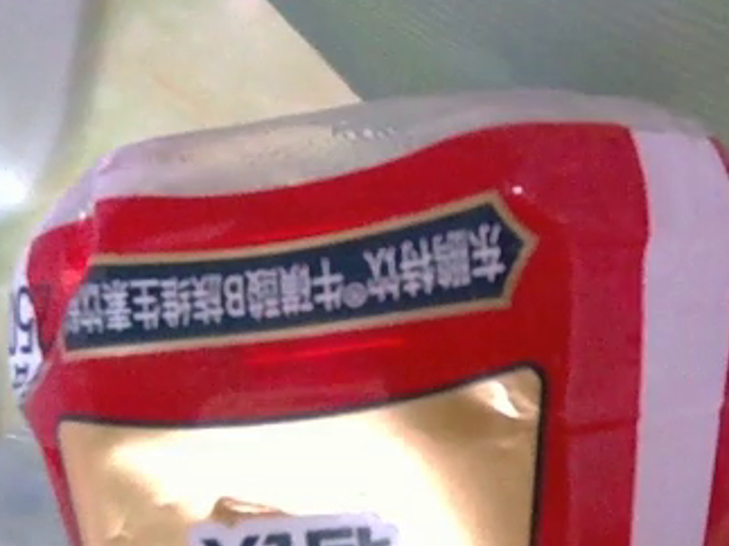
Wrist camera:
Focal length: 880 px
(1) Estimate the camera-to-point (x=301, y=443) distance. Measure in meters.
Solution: 0.06 m.
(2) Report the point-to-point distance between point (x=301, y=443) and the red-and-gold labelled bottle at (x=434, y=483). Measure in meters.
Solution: That's roughly 0.01 m.
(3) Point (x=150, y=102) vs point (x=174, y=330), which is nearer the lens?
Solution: Point (x=174, y=330) is nearer the lens.
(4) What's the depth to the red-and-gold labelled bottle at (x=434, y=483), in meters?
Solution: That's 0.06 m.
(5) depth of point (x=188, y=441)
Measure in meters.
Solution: About 0.06 m from the camera.
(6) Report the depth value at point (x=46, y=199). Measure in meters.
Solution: Roughly 0.40 m from the viewpoint.
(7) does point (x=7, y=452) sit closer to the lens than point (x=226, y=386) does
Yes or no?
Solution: no
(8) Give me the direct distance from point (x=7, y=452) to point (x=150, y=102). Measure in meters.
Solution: Around 0.17 m, point to point.
